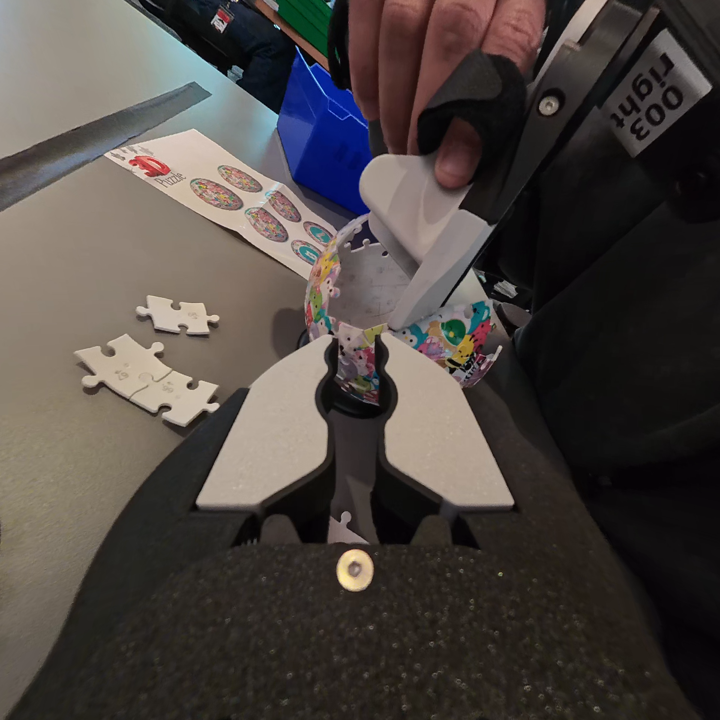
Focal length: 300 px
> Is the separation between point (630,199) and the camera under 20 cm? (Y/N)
N
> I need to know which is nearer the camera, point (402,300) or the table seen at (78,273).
point (402,300)
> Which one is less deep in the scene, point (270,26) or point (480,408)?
point (480,408)
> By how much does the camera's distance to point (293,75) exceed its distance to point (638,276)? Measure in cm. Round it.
around 14 cm
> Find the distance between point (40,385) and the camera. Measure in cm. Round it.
around 13 cm
